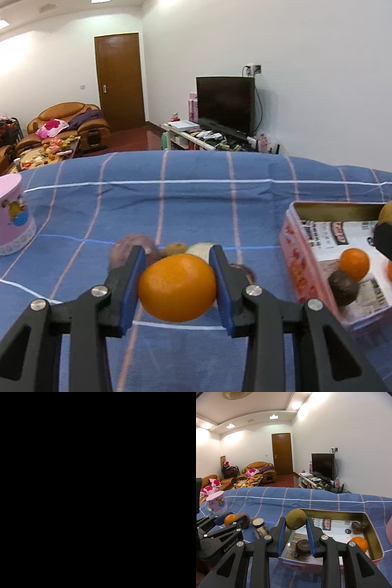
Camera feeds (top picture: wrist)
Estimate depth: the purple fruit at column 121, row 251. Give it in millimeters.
I'd say 158 mm.
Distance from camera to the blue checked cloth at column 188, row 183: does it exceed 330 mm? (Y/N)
N
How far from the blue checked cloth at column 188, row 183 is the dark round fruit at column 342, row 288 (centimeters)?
Best guess: 21.3 cm.
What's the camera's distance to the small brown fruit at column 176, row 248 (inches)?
7.7 in, roughly.
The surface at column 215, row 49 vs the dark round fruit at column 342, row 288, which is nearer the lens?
The dark round fruit at column 342, row 288 is closest.
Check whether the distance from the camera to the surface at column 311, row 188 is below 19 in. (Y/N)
Y
